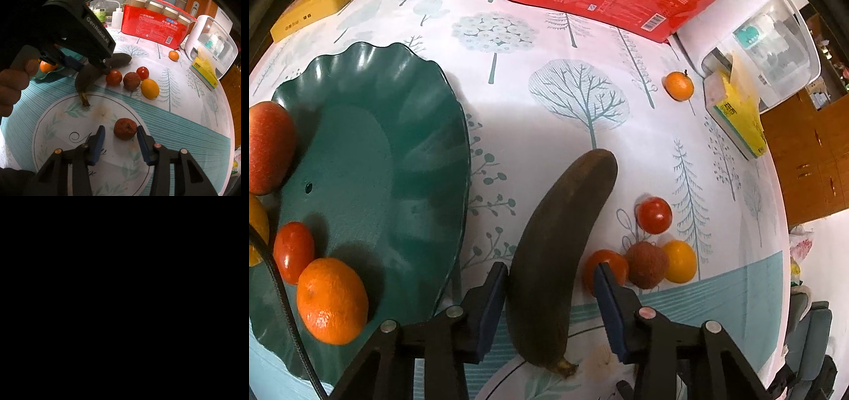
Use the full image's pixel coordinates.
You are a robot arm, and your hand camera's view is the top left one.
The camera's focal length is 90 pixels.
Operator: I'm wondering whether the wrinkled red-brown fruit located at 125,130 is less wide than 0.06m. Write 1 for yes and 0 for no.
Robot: 1
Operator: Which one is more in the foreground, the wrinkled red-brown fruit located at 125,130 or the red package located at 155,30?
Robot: The wrinkled red-brown fruit
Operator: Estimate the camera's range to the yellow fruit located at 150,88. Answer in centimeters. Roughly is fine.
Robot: 15cm
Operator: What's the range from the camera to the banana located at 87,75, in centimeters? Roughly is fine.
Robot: 14cm
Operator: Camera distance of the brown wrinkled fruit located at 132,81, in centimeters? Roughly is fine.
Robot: 15cm
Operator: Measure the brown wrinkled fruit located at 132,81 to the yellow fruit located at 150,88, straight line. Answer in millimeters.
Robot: 32mm
